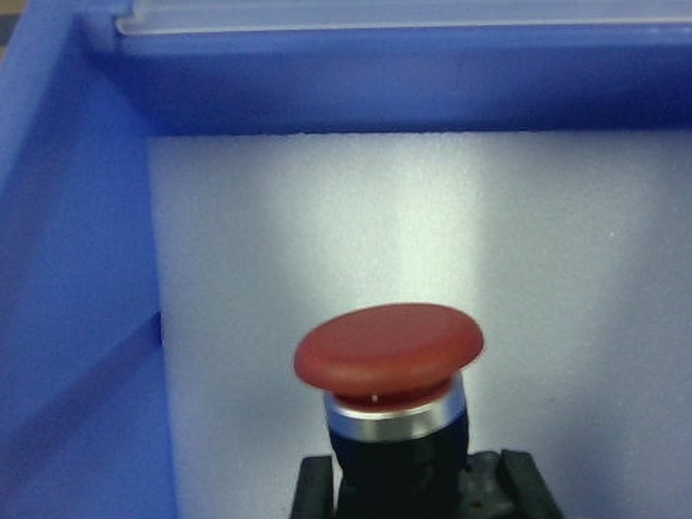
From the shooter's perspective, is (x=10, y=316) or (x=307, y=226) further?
(x=307, y=226)

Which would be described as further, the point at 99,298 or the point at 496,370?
the point at 496,370

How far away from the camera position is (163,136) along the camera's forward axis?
19.4 cm

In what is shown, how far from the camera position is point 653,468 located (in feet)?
0.682

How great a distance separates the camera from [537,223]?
196 millimetres

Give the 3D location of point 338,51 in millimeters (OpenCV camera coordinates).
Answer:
(-2, -48, 153)

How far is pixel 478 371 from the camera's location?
207 mm

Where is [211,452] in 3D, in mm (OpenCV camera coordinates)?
(-43, 62, 214)

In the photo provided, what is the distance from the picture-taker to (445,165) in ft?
0.638

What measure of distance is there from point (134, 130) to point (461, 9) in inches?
3.65

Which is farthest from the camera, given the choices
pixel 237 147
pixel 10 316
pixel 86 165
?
pixel 237 147

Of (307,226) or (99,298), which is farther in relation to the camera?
(307,226)

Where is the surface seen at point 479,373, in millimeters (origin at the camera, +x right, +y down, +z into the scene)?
(42, 36, 207)

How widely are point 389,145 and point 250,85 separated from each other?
0.047 metres

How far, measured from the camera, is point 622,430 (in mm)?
206

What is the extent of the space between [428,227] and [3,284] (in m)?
0.117

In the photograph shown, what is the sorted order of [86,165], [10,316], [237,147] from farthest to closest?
[237,147]
[86,165]
[10,316]

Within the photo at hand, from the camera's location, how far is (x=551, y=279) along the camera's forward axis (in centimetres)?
19.9

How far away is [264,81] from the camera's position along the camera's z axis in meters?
0.165

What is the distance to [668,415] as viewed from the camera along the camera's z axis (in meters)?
0.204

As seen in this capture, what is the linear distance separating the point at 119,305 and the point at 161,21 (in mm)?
73

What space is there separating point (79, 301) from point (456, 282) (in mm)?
107

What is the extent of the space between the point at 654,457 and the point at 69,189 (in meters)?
0.188
